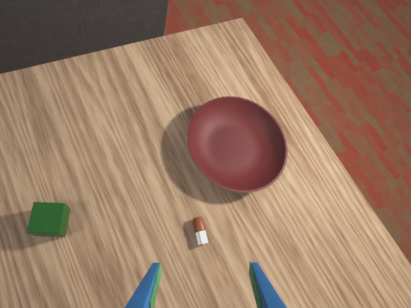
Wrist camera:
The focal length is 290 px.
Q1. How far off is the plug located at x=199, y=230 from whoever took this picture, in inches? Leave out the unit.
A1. 14.0

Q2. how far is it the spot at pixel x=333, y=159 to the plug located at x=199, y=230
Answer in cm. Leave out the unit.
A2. 24.7

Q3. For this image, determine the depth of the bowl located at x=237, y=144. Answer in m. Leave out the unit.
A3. 0.425

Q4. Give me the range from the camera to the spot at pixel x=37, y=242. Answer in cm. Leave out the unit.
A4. 32.3

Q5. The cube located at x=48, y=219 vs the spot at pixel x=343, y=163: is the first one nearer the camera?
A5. Yep.

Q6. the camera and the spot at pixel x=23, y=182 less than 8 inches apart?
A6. Nope.

